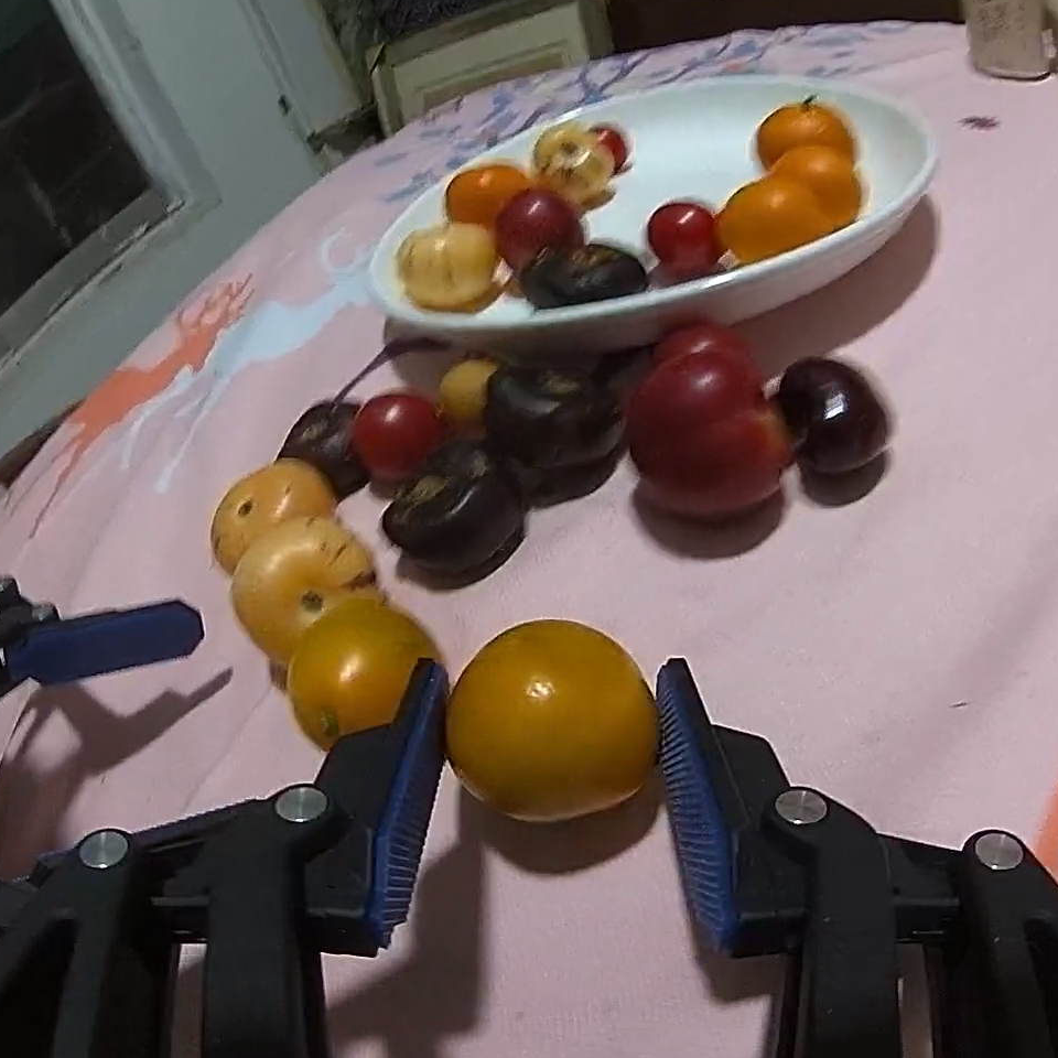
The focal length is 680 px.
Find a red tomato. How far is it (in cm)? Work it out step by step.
Location: (393, 434)
Endpoints: (360, 457), (435, 405)
Span in the image = √((435 - 360)² + (457 - 405)²) = 91 px
Physical span ≈ 3.0 cm
Depth = focal length · physical span / span in the image = 680 · 3.0 / 91 = 22.4 cm
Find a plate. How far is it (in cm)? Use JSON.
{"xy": [688, 130], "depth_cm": 33.8}
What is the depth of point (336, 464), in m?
0.224
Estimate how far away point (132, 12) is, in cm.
94.2
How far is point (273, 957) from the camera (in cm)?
5.3
